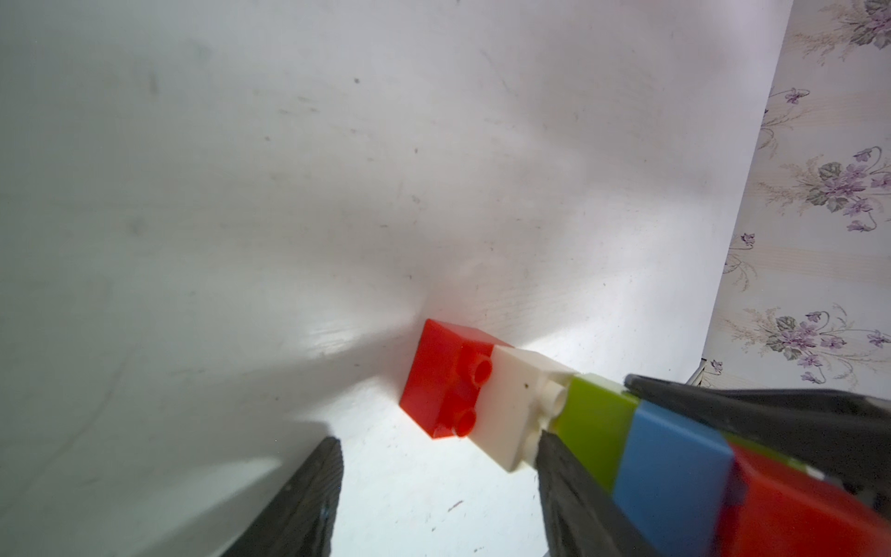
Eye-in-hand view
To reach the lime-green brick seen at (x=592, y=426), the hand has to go right.
